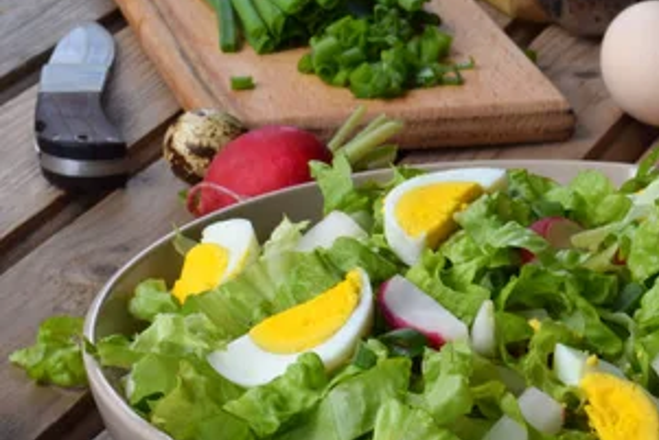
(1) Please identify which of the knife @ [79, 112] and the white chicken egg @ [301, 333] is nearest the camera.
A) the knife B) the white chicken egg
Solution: B
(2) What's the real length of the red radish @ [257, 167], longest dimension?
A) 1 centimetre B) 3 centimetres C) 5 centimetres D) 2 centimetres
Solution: C
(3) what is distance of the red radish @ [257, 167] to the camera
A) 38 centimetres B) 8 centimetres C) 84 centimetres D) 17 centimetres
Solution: C
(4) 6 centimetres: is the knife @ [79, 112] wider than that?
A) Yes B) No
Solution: B
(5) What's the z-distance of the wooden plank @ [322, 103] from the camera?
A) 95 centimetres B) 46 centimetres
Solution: A
